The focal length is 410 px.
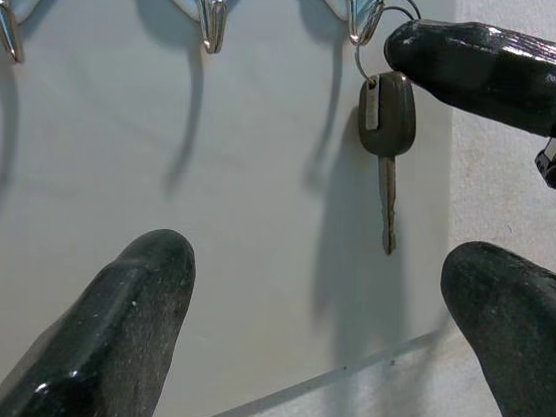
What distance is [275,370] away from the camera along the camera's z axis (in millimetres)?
206

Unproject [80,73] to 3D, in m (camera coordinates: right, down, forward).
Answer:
(-0.067, -0.046, 0.142)

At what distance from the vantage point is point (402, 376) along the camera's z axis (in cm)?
24.7

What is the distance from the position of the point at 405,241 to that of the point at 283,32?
122 millimetres

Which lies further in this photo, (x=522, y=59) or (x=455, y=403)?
(x=455, y=403)

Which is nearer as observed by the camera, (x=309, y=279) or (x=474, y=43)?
(x=474, y=43)

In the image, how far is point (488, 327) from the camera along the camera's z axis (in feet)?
0.264

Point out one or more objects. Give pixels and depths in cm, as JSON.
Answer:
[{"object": "key", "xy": [386, 146], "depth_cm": 16.9}]

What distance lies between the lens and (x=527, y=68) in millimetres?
137

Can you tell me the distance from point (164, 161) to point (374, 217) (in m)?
0.105

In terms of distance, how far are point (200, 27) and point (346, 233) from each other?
11.1 centimetres

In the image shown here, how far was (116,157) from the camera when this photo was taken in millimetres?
152

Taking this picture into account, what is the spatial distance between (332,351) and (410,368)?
0.214ft

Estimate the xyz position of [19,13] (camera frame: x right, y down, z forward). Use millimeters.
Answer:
(-81, -61, 132)

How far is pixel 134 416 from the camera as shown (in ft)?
0.224

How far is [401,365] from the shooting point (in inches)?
9.63

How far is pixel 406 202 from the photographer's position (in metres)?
0.212
